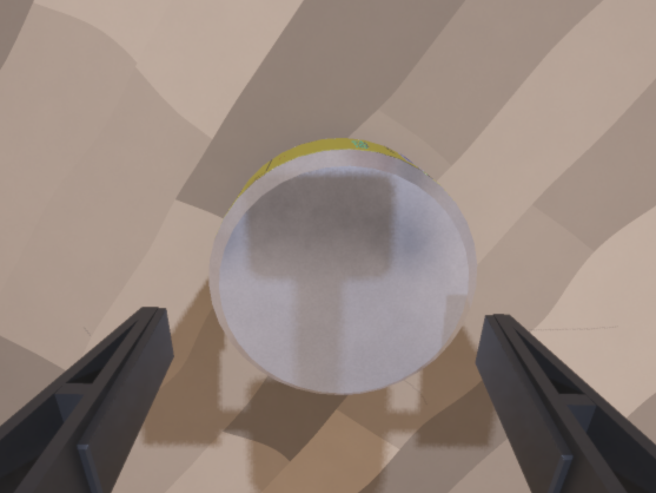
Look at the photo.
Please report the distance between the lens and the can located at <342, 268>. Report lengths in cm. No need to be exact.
13

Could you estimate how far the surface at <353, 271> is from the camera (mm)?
135

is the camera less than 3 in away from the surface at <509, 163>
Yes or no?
No.

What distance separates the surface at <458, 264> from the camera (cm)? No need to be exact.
14

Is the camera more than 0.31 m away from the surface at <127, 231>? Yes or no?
No.

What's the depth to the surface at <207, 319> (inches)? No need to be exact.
7

